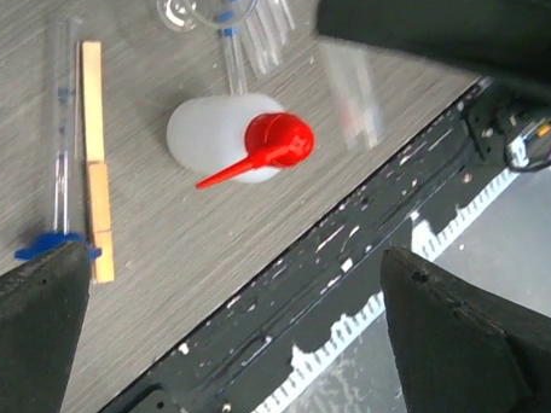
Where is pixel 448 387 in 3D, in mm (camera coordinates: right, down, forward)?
(33, 35, 104)

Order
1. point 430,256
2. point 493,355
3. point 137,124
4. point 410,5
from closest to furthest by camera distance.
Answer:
point 493,355 → point 410,5 → point 137,124 → point 430,256

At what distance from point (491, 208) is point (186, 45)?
0.406 meters

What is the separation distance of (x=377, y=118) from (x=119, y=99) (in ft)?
0.831

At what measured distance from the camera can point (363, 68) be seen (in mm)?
495

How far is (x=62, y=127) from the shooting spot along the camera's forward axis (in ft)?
1.177

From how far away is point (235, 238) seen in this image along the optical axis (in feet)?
1.485

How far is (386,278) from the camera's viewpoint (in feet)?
0.477

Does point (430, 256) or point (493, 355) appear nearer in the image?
point (493, 355)

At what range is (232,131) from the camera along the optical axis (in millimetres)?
322

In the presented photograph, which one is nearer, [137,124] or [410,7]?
[410,7]

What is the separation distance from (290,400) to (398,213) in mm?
214

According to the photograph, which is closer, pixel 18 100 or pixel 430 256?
pixel 18 100

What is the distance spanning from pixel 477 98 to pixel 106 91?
0.399 meters

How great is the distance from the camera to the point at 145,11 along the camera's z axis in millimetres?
383

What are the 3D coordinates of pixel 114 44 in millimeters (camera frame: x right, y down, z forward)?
(-120, -120, 375)

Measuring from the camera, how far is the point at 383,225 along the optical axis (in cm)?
53.9

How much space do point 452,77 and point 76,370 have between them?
0.459m

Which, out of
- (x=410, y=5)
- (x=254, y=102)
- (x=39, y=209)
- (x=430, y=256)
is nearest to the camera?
(x=410, y=5)

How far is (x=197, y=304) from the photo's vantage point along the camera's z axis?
44.4 cm

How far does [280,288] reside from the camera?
48.5cm

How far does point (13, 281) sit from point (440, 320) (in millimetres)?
87

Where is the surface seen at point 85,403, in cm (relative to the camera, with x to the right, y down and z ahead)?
(-15.0, 15.5, 40.6)
